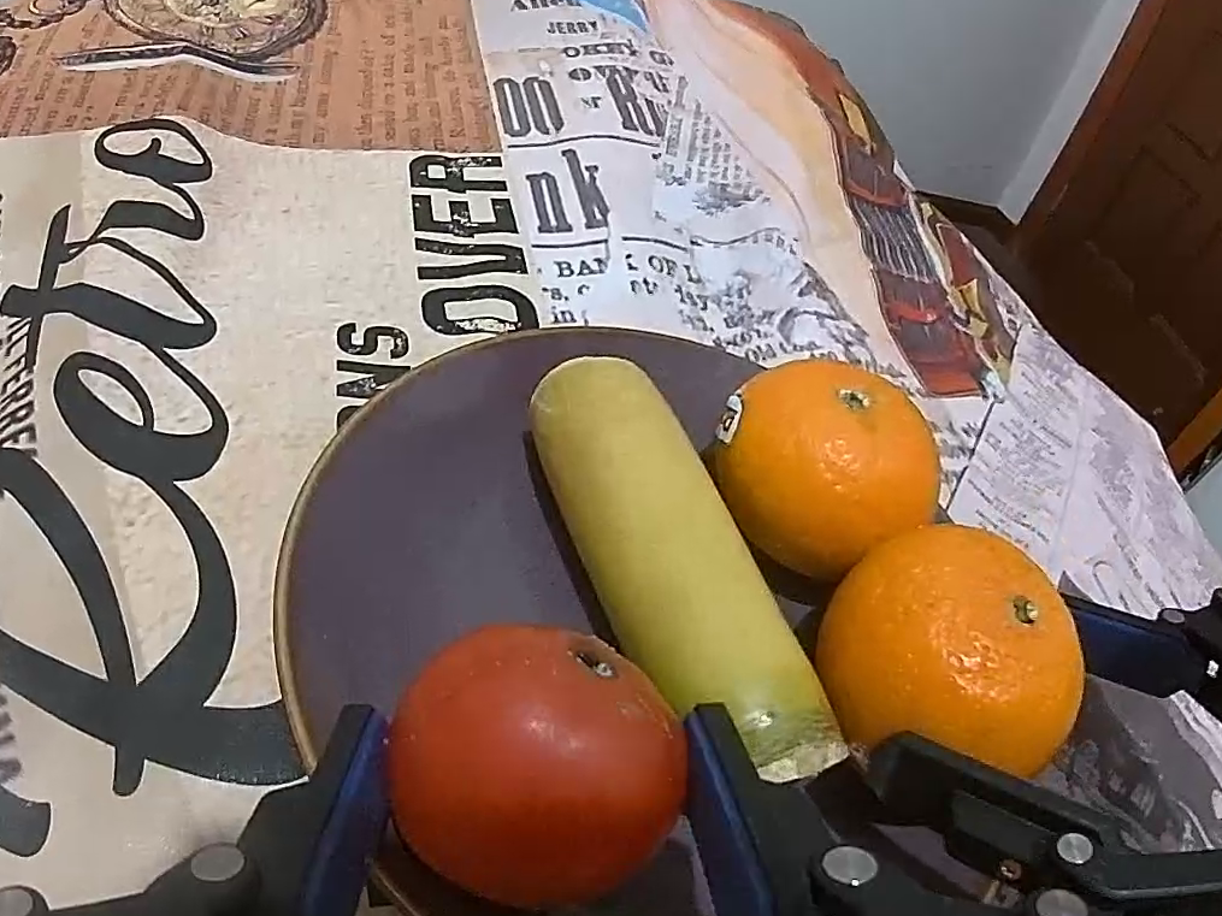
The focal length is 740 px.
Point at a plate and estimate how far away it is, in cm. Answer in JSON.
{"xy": [421, 532], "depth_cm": 17.2}
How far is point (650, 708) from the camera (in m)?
0.110
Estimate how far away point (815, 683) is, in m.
0.146
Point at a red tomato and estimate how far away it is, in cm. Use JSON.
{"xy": [536, 760], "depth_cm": 9.9}
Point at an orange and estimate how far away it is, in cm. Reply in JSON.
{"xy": [950, 640], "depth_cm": 13.2}
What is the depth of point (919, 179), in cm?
162.1
